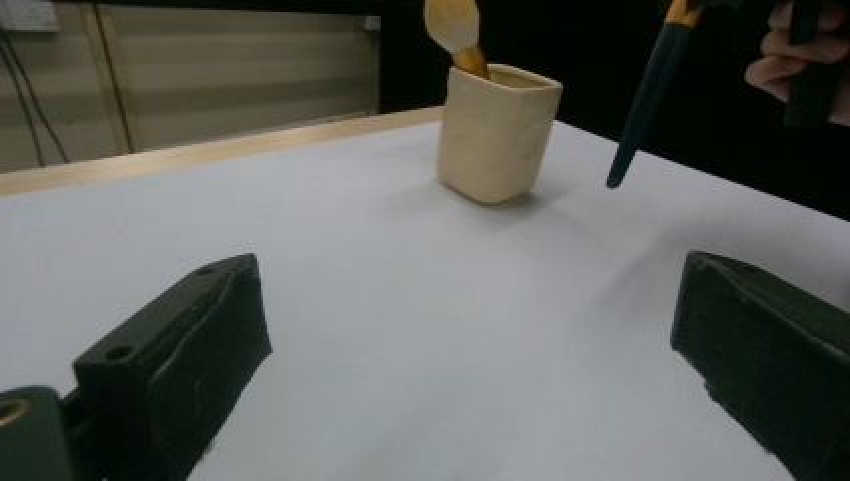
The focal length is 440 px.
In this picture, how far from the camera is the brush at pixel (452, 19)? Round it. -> 0.34 metres, roughly.
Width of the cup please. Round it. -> My estimate is 0.10 metres.
